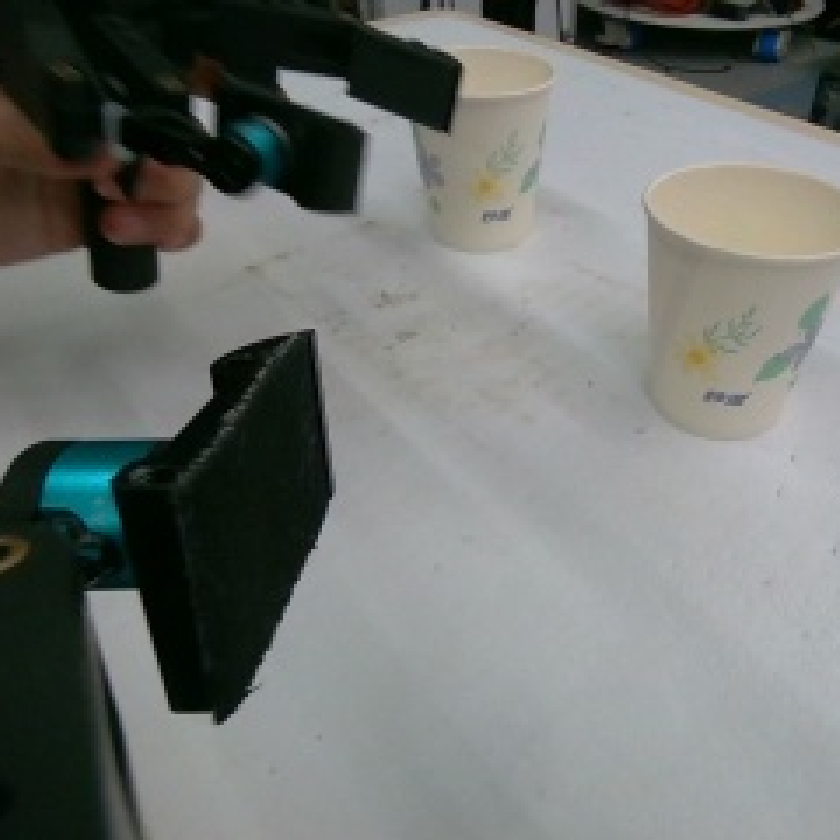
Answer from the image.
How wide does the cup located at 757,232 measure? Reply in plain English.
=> The cup located at 757,232: about 5.8 cm.
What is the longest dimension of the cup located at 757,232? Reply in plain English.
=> close to 9.6 cm
